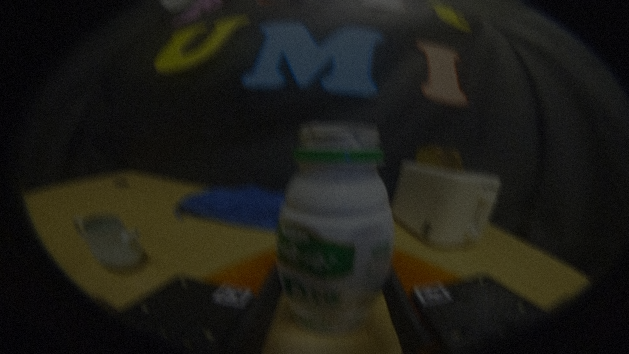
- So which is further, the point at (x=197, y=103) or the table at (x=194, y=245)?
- The more distant is the point at (x=197, y=103).
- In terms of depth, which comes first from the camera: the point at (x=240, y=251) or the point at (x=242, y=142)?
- The point at (x=240, y=251) sits closer.
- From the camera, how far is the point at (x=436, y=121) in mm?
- Around 456 mm.
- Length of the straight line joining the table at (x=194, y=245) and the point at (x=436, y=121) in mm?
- It's about 637 mm.
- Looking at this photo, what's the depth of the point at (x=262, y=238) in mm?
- Looks like 289 mm.
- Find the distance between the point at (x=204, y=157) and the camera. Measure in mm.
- Roughly 483 mm.
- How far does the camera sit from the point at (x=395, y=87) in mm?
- Roughly 438 mm from the viewpoint.
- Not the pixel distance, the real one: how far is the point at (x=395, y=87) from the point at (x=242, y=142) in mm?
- Looks like 432 mm.
